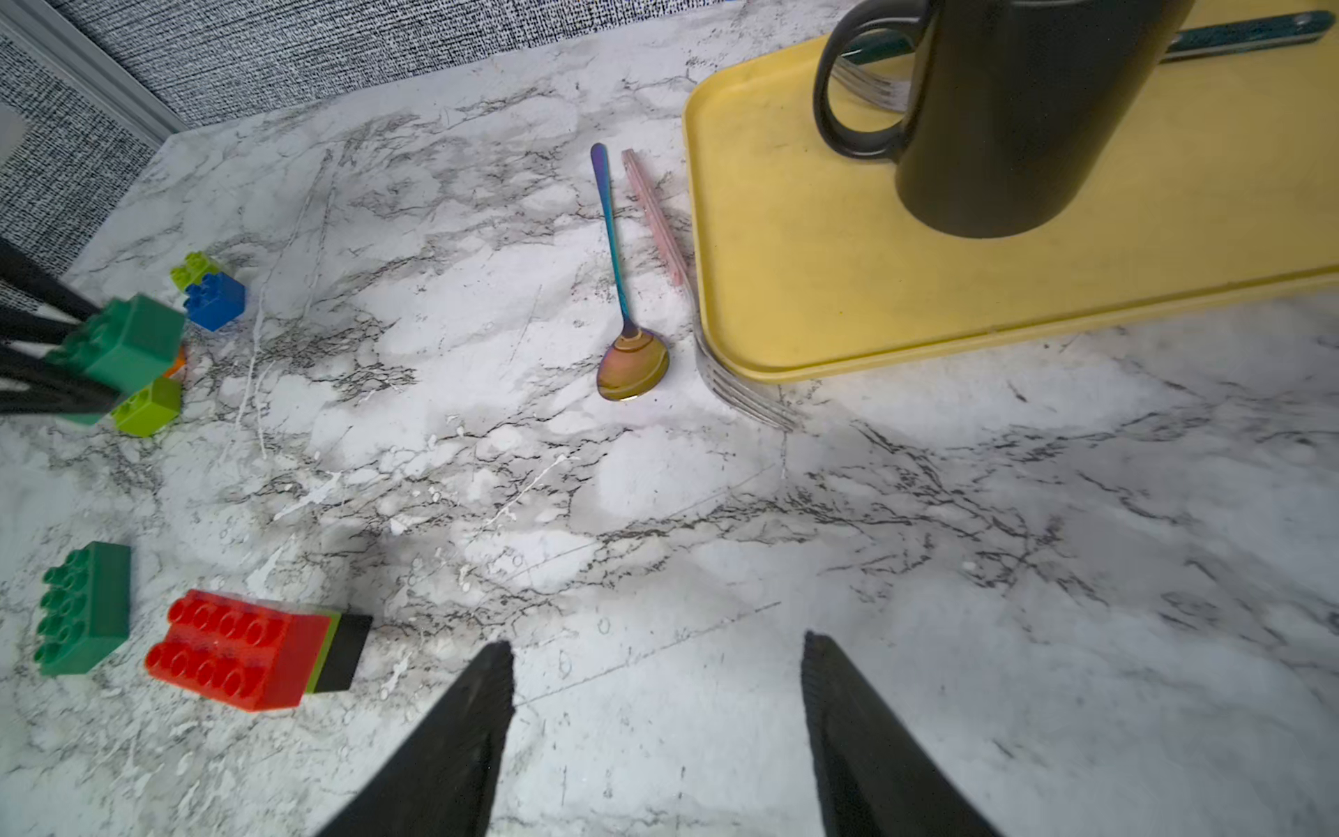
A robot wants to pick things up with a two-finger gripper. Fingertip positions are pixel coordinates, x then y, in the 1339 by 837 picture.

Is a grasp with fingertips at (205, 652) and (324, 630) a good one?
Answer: No

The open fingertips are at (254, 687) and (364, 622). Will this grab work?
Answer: No

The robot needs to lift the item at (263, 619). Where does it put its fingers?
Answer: [[244, 721], [303, 579]]

